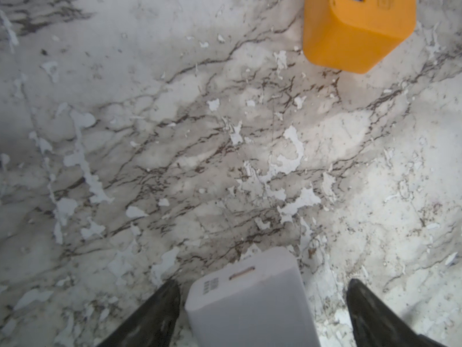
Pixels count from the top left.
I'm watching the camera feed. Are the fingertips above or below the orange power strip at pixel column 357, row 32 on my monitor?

Below.

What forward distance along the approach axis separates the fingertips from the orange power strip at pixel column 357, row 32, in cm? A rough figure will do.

Roughly 5 centimeters.

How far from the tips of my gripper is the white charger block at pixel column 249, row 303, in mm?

Roughly 18 millimeters.

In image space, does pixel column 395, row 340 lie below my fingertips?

Yes.

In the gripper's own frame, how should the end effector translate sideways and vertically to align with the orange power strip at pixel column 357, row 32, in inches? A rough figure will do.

Right: 2 inches, then up: 4 inches.

